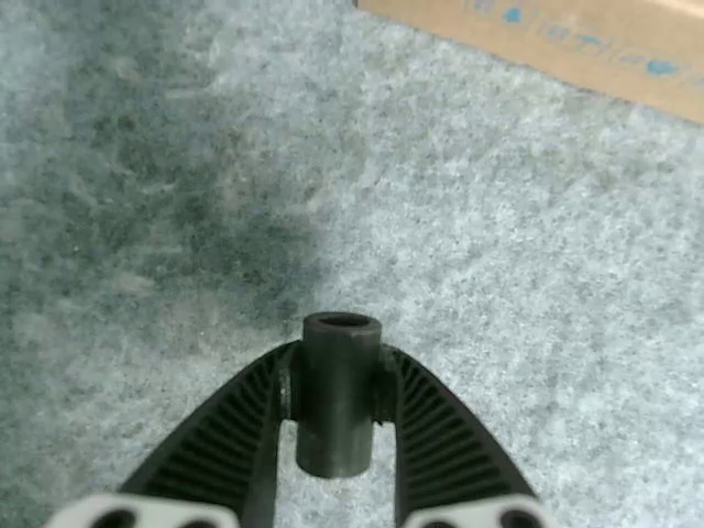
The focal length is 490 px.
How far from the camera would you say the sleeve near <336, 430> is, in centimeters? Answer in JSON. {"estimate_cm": 12}
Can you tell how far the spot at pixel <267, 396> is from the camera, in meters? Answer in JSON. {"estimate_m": 0.10}
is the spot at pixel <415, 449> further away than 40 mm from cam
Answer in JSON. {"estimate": true}
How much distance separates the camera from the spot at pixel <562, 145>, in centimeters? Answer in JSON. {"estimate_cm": 17}
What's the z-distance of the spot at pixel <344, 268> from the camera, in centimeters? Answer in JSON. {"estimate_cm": 16}
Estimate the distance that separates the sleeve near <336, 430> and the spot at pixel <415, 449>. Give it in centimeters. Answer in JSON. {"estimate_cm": 3}
